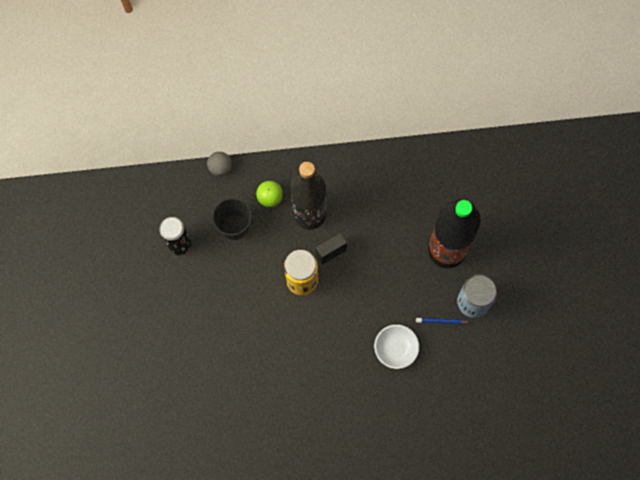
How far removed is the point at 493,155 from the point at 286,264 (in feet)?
1.91

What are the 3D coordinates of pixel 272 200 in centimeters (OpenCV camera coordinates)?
(-10.8, -9.0, 233.7)

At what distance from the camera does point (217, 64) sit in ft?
11.18

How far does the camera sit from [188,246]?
232.6 centimetres

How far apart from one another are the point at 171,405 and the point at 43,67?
1600mm

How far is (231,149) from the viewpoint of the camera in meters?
3.32

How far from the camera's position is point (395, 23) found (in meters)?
3.44

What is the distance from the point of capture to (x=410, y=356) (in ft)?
7.44

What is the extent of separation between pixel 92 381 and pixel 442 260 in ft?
2.69

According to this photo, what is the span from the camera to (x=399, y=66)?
3.40 m

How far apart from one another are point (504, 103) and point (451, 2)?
40.3cm

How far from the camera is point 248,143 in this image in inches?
130.94

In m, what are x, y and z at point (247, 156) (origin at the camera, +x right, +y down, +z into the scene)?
(-0.171, -0.197, 2.418)

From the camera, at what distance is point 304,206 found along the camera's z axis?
2203mm

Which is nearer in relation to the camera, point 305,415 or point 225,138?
point 305,415

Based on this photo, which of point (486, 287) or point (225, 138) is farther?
point (225, 138)
